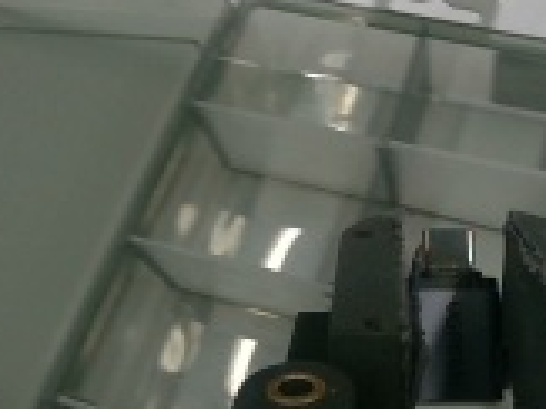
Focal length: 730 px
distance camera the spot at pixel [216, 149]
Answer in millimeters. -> approx. 261 mm
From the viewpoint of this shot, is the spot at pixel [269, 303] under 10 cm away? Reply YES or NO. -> NO
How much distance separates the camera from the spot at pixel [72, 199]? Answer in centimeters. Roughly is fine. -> approx. 28 cm
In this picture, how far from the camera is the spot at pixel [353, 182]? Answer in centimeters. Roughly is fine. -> approx. 25 cm
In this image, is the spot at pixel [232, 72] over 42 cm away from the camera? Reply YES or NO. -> NO
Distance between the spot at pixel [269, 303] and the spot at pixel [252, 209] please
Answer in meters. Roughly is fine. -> approx. 0.04 m
